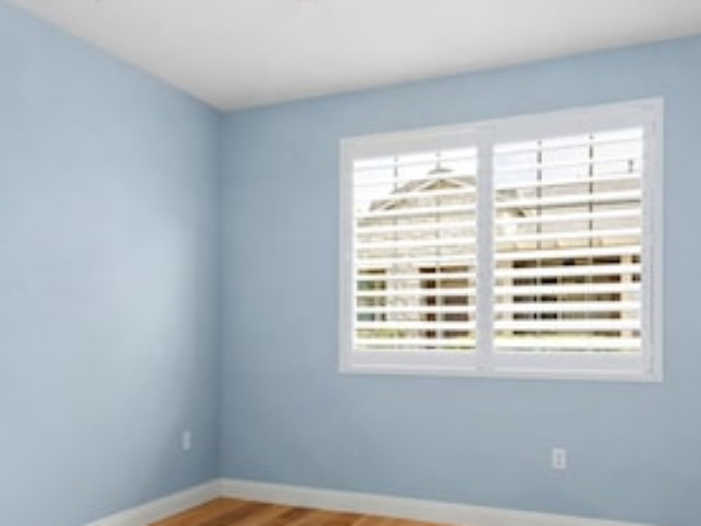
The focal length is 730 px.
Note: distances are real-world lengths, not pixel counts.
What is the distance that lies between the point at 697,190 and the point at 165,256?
3.09 meters

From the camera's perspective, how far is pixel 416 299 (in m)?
4.71

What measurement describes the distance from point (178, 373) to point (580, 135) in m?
2.85

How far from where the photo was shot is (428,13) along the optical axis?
3843 millimetres

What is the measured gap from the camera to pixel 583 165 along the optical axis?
4391 mm

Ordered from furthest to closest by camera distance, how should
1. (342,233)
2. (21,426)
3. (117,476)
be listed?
1. (342,233)
2. (117,476)
3. (21,426)

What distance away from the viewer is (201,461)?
4.85 m

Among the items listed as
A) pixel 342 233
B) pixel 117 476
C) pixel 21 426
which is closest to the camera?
pixel 21 426

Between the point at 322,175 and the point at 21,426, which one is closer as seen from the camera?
the point at 21,426

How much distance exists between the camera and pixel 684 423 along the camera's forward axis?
4.10 meters

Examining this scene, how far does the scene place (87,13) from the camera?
12.1ft

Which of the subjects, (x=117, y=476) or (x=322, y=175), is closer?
(x=117, y=476)

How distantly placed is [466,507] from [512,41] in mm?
2699

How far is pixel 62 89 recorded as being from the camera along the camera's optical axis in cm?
381

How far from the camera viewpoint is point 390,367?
470 cm

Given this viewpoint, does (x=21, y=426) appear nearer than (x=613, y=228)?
Yes

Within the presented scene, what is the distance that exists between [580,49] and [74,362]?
331 centimetres

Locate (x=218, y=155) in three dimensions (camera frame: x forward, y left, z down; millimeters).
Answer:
(5285, 972, -762)

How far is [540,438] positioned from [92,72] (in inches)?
130

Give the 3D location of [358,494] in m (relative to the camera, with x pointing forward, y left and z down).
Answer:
(4.68, -0.04, 1.53)

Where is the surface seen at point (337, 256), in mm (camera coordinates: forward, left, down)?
(4924, 106, -28)

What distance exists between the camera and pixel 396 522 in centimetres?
447

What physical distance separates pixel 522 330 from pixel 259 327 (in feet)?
5.85
